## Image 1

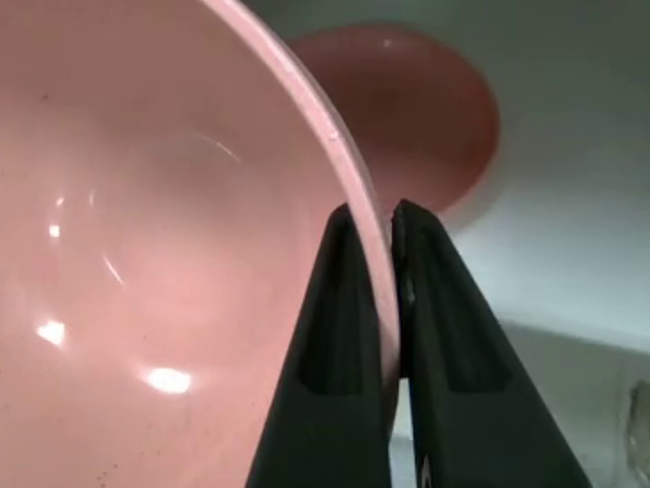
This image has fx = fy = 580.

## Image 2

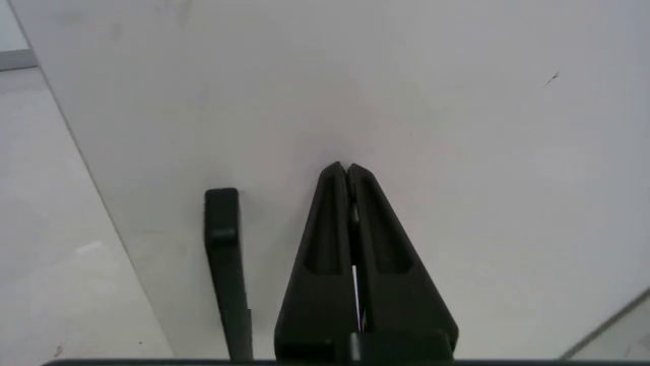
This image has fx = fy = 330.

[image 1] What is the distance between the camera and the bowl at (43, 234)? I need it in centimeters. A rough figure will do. Roughly 16 centimetres from the viewpoint.
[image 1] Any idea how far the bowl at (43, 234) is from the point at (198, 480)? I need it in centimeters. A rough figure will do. Best guess: 8 centimetres.
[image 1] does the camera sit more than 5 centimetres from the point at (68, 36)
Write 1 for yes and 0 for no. 1
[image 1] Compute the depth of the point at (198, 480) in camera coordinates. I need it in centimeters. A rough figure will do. 15 centimetres or so.
